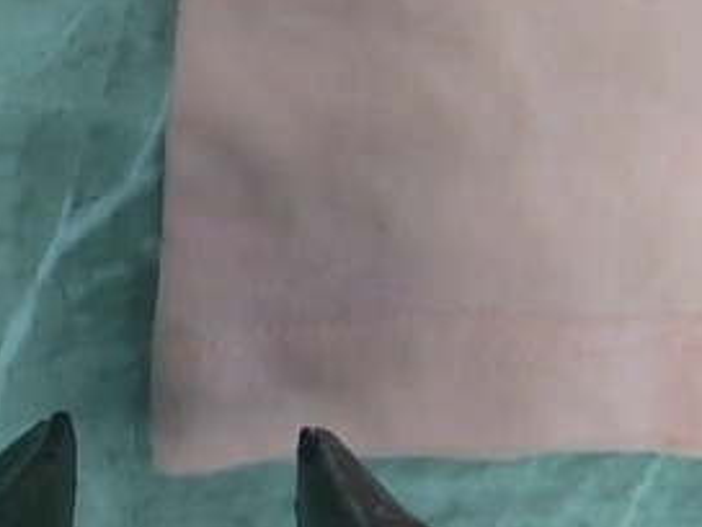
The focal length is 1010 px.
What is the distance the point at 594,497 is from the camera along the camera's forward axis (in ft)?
0.706

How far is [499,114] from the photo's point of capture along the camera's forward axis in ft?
0.563

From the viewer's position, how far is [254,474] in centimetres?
18.7

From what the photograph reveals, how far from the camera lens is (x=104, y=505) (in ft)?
0.590

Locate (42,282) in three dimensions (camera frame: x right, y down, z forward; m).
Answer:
(-0.050, 0.003, 0.159)

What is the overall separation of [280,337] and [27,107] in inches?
2.30

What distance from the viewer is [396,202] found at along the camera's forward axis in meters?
0.172

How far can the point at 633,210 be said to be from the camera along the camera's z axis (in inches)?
7.39

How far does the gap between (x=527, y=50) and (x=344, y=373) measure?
6.3 cm

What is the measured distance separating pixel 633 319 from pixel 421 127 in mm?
61

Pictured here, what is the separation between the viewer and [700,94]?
0.181 m

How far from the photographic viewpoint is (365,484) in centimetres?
11.6

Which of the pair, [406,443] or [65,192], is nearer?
[65,192]

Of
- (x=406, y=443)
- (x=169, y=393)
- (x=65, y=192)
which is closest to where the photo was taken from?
(x=65, y=192)

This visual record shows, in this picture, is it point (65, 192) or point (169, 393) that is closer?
point (65, 192)

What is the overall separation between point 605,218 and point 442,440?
0.167 ft

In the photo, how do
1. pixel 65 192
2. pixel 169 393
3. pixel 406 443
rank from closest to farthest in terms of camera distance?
pixel 65 192, pixel 169 393, pixel 406 443

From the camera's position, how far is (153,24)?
0.487ft

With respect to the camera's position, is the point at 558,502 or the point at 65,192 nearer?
the point at 65,192

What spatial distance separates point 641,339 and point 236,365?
0.260 ft

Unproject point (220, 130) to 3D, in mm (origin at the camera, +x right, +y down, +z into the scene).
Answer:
(-21, -21, 158)

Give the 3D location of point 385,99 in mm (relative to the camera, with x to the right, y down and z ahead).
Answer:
(5, -26, 164)
